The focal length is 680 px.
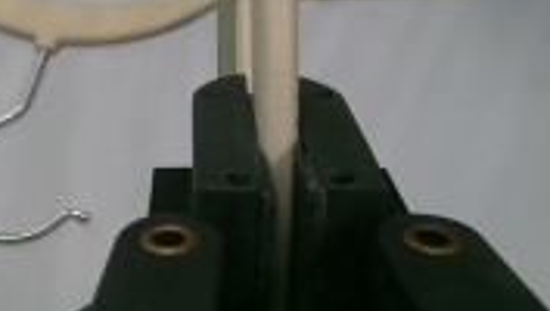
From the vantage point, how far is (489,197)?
0.243m

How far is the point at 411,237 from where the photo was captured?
0.072m

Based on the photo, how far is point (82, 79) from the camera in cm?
24.7

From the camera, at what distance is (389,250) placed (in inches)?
2.75

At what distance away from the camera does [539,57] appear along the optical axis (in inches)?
10.87

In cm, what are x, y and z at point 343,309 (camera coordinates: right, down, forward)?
(0.7, 1.7, 7.8)

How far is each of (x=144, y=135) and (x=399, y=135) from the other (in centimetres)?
9.2

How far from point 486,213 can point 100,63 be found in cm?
14.8

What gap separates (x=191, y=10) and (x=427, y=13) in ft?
0.317

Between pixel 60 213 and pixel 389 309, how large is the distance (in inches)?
6.85

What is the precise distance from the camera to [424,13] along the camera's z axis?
281 millimetres

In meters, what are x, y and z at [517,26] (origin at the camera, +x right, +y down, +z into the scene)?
(0.097, -0.053, 0.283)

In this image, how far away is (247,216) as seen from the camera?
0.077 m

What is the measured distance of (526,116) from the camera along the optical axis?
262mm

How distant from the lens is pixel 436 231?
0.240 feet

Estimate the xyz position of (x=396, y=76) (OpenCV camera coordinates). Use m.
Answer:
(0.045, -0.031, 0.264)

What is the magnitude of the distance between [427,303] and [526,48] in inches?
9.37

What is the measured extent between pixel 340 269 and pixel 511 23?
0.234 metres
